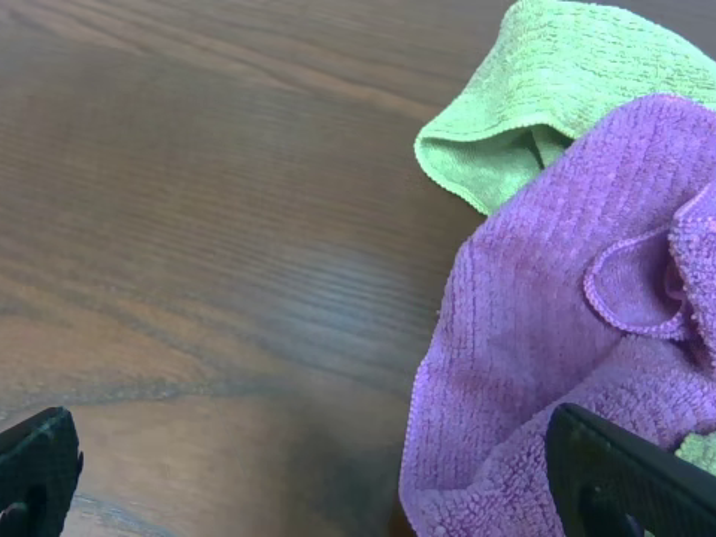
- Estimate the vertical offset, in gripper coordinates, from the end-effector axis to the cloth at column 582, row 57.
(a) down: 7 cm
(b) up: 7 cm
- b
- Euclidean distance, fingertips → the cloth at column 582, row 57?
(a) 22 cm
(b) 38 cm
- a
